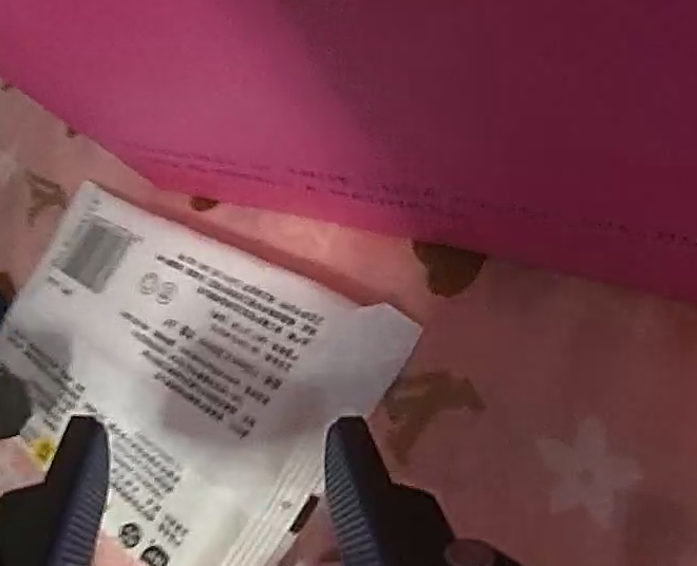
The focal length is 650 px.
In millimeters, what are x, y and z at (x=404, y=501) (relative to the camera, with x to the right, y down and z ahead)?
(10, 33, 96)

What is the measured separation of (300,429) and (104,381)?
6.1cm

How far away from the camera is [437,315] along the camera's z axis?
14.4 centimetres

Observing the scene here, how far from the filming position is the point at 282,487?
13.8 cm

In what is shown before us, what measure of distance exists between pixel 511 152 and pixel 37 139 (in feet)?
0.694

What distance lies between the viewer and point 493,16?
0.062m

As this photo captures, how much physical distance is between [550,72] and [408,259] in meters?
0.087

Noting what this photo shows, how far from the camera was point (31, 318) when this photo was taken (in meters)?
0.190

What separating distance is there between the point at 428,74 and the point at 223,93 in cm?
4.0

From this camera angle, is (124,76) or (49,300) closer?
(124,76)

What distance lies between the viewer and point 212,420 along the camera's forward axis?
0.152 metres

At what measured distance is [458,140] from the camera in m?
0.092

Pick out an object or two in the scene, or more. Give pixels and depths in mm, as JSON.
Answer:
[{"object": "white printed packet", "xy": [199, 350], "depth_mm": 162}, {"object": "open magenta box", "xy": [558, 33], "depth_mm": 61}]

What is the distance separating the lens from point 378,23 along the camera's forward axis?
0.071 m

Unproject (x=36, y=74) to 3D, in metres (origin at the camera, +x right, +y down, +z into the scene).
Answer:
(-0.067, -0.046, 0.125)

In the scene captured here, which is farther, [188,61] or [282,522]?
[282,522]

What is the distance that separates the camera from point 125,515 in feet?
0.484
